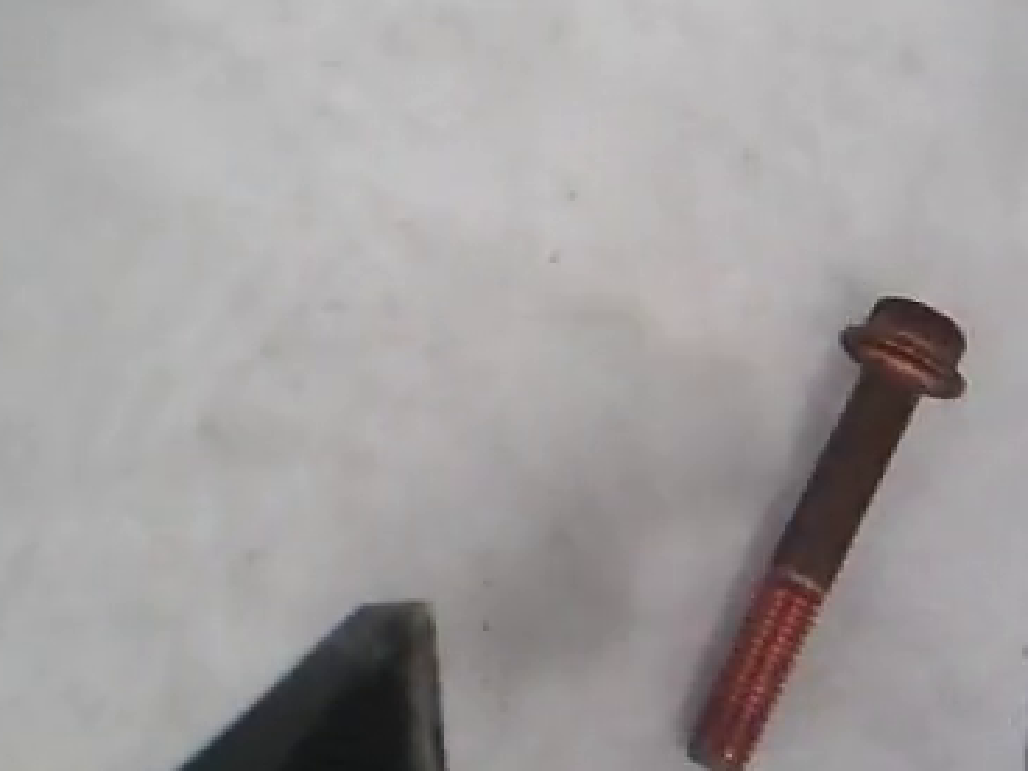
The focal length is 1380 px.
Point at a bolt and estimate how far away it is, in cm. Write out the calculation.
Location: (845, 515)
Endpoints: (691, 730), (931, 311)
Apparent size = sqrt((931 - 691)^2 + (730 - 311)^2) = 483 px
True size: about 7.6 cm
Depth = focal length * true size / apparent size = 1380 * 7.6 / 483 = 21.7 cm
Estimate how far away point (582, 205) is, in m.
0.228
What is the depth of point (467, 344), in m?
0.215
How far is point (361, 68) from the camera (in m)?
0.222
